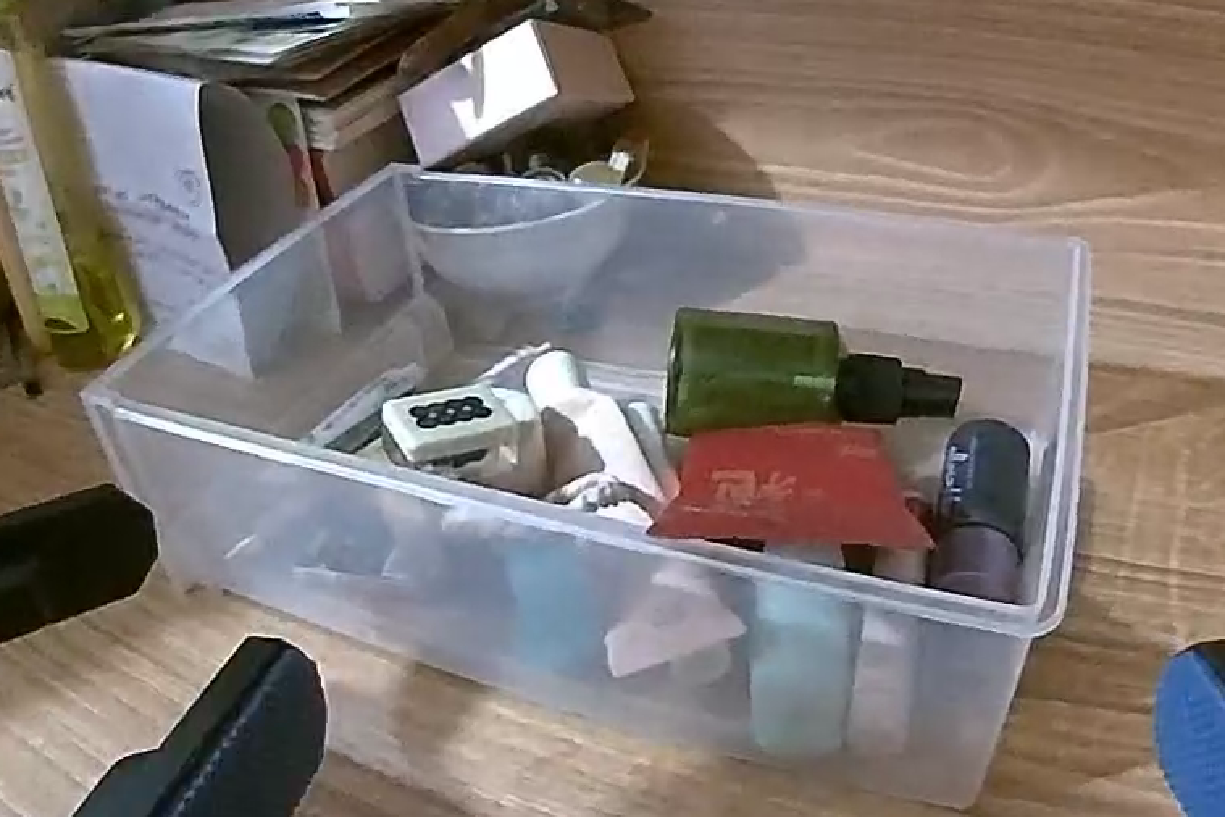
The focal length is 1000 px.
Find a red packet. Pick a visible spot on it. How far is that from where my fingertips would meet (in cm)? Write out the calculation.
Where the fingertips would meet: at (741, 647), depth ≈ 12.9 cm
Red packet: at (765, 478), depth ≈ 25.1 cm
Forward = object depth - fingertip depth = 25.1 - 12.9 = 12.2 cm
Right of the fingertips ≈ 0.7 cm
Down from the fingertips ≈ -1.0 cm
Straight-line distance = sqrt(forward^2 + right^2 + down^2) = sqrt(12.2^2 + 0.7^2 + (-1.0)^2) = 12.3 cm
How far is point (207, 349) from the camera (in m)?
0.279
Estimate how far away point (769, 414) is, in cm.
30.5
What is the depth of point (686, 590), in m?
0.194
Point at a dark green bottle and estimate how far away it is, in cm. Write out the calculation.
Pixel: (738, 370)
Edge pixels: (667, 372), (930, 372)
Size in pixels = 930 - 667 = 263 px
True size ≈ 8.4 cm
Distance = focal length * true size / size in pixels = 1000 * 8.4 / 263 = 31.9 cm
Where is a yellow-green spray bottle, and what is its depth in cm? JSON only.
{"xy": [21, 121], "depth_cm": 33.5}
